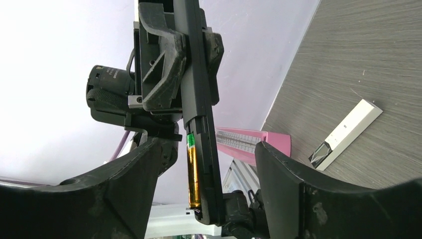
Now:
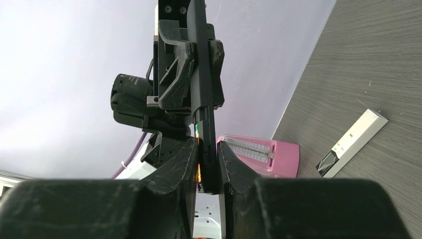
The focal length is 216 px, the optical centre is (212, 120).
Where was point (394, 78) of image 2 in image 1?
[389, 67]
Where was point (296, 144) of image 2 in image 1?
[287, 134]
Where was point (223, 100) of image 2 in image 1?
[218, 99]
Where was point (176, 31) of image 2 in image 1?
[160, 17]
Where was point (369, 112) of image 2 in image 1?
[364, 102]
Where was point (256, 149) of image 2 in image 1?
[247, 141]
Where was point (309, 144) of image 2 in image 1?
[300, 135]
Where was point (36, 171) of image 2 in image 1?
[11, 171]
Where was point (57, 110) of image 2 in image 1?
[31, 105]
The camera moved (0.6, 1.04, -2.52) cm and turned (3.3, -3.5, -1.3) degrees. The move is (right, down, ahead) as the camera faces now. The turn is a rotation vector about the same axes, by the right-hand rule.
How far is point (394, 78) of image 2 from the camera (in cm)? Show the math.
Match in image 1: (389, 67)
Lens distortion: small
With the camera's turn undone = (389, 67) rotated by (-3.3, 3.5, 1.3) degrees = (411, 82)
Shift in x = 411 − 394 = 17 px
Pixels from centre = 411 − 212 = 199 px
Depth = (focal length × move right − pixels from centre × move ahead) / shift = (216 × 0.6 − 199 × (-2.52)) / 17 = (129.6 − (-501.48)) / 17 = 631.08 / 17 = 37.1 cm
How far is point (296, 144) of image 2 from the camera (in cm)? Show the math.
Match in image 1: (287, 134)
Lens distortion: small
With the camera's turn undone = (287, 134) rotated by (-3.3, 3.5, 1.3) degrees = (302, 149)
Shift in x = 302 − 296 = 6 px, too small to triangulate
Depth ≈ 55.4 cm
